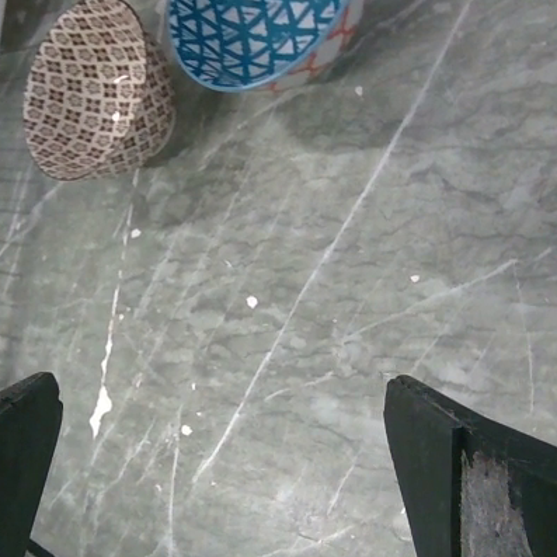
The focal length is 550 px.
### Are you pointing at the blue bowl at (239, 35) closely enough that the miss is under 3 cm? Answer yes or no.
Yes.

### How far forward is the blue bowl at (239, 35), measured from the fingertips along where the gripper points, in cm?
25.0 cm.

